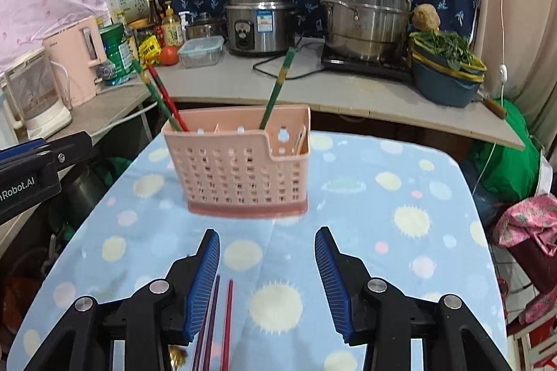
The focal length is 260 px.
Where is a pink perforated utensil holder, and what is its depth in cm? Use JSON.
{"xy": [235, 168], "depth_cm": 33.7}
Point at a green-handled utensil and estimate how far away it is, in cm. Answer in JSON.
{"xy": [273, 97], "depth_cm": 27.0}
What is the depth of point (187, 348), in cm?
24.1
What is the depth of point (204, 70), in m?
0.792
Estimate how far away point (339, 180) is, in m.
0.437
